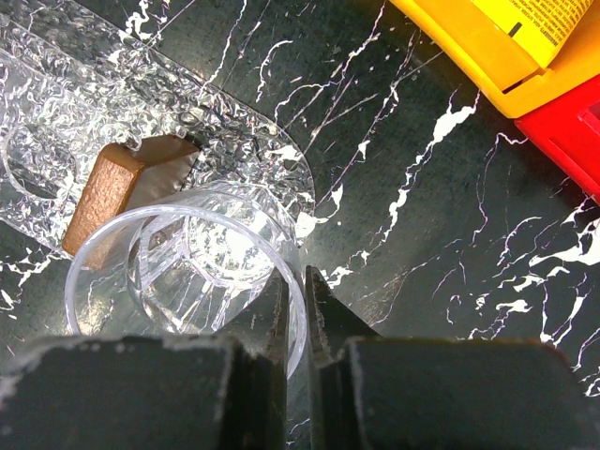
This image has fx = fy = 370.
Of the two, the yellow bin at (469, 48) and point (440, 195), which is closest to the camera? the yellow bin at (469, 48)
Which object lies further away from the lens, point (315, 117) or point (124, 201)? point (315, 117)
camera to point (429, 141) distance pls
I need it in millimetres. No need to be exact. roughly 224 mm
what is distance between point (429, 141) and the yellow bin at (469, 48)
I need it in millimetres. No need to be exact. roughly 59 mm
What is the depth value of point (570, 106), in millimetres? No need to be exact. roughly 169 mm
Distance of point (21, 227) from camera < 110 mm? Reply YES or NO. NO
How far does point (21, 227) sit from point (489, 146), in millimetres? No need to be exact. roughly 322 mm
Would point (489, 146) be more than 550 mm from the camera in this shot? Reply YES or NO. NO
